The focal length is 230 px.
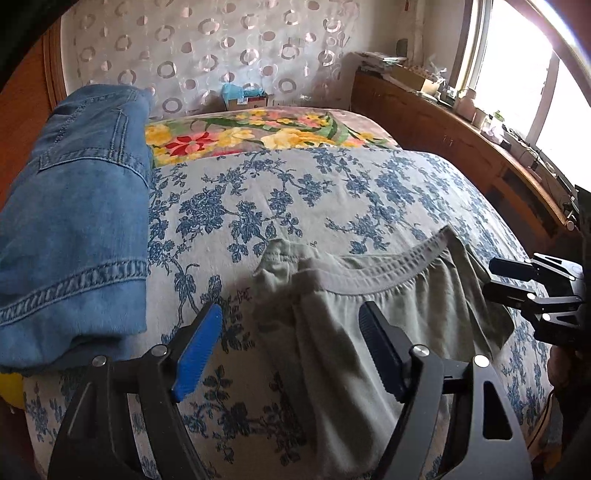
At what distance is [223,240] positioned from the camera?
182 millimetres

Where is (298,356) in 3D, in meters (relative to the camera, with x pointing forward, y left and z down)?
(0.116, -0.005, 0.059)

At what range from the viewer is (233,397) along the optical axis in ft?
0.366

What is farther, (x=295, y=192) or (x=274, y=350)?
(x=295, y=192)

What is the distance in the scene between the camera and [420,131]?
120.2 cm

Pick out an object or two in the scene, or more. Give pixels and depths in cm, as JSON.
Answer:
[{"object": "blanket", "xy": [236, 136], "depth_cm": 78.3}]

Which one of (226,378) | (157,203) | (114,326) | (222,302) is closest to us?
(114,326)

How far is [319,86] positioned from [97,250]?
2018mm

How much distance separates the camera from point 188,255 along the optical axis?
170 millimetres

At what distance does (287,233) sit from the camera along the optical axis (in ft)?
0.631

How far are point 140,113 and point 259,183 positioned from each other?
0.141 metres

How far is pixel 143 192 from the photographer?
0.413ft

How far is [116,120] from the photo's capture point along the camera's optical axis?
0.112 m

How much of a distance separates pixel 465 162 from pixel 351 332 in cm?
141.0

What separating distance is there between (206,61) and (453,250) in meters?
1.835

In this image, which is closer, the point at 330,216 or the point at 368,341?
the point at 368,341

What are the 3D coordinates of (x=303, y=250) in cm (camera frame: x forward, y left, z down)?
(15.3, -0.9, 0.1)

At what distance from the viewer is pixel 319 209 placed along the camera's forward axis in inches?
8.45
